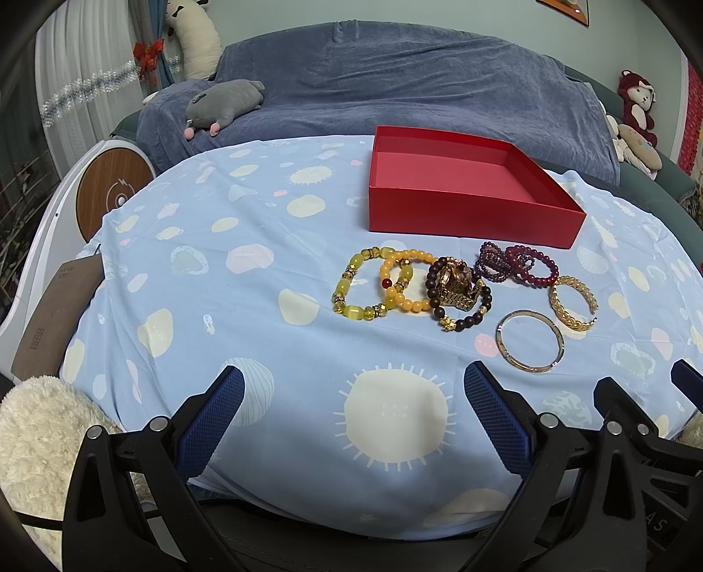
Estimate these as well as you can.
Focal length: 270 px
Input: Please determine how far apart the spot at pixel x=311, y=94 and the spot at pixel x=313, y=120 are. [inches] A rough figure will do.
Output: Just about 17 inches.
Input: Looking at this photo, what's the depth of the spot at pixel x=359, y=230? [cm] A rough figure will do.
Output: 26 centimetres or so.
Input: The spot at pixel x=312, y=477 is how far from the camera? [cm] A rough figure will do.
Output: It's 12 centimetres away.
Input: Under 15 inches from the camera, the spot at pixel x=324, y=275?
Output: yes
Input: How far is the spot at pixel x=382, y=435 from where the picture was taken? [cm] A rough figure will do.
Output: About 13 centimetres.
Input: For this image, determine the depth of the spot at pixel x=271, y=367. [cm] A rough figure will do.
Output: Approximately 16 centimetres.
